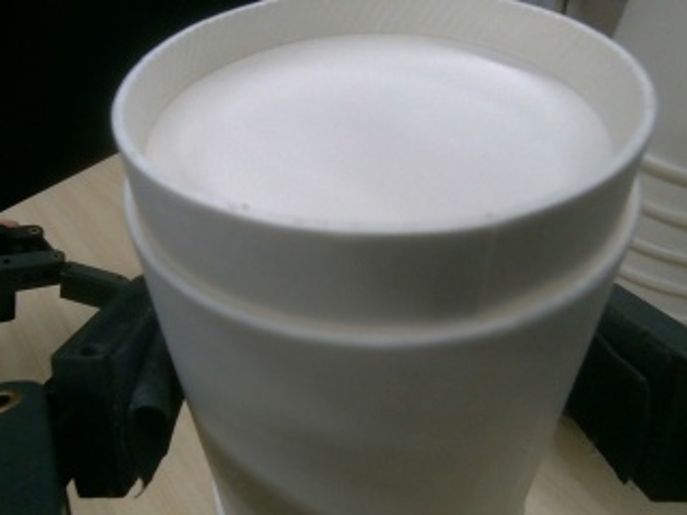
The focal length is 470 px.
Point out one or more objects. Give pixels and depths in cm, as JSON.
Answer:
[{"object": "cups", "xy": [383, 282], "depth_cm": 4.3}]

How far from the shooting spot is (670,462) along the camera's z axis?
0.071 meters

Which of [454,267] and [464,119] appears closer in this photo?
[454,267]

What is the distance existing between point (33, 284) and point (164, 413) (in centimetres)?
22.3

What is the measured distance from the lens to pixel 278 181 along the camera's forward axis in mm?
61

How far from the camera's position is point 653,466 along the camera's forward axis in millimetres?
72

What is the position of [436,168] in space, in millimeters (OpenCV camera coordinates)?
(12, -12, 62)

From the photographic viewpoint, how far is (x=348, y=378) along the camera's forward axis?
4.9 cm

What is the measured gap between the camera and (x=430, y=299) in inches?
1.75

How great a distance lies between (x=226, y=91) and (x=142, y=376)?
4.6 centimetres

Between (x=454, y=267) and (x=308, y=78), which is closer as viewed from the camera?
(x=454, y=267)

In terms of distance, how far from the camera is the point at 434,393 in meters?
0.051

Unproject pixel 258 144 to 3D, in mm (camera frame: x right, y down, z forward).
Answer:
(-12, -16, 65)

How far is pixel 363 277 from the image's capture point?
0.043 metres

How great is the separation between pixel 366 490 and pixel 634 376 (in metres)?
0.044

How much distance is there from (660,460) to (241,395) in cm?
6.3

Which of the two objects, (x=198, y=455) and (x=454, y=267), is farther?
(x=198, y=455)

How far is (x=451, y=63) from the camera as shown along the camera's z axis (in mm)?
76
